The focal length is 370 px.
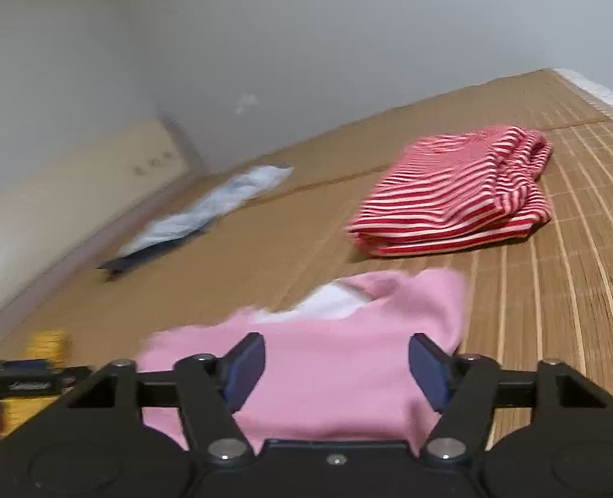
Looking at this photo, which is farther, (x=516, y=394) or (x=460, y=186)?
(x=460, y=186)

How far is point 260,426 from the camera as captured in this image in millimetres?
237

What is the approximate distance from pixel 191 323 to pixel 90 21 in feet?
7.62

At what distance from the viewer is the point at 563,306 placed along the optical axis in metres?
0.21

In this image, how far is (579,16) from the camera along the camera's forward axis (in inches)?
37.04

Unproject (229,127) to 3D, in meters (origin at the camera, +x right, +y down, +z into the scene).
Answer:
(-0.436, -0.673, 1.978)

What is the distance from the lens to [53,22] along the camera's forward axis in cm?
150.4

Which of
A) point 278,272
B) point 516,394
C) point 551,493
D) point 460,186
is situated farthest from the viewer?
point 278,272

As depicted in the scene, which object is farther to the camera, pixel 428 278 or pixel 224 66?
pixel 224 66

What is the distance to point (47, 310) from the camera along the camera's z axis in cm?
109.6

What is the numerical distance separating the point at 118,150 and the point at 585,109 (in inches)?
80.12

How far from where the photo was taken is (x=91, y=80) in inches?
68.19

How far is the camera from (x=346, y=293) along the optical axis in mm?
335

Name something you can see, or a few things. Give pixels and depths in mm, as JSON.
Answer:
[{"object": "pink shirt", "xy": [333, 366], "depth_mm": 259}]

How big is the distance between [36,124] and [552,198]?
2.06m

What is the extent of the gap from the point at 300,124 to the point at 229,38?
1.985 ft

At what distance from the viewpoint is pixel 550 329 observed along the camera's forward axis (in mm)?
202

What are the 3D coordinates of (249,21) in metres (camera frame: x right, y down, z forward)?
(-0.299, -1.120, 1.591)
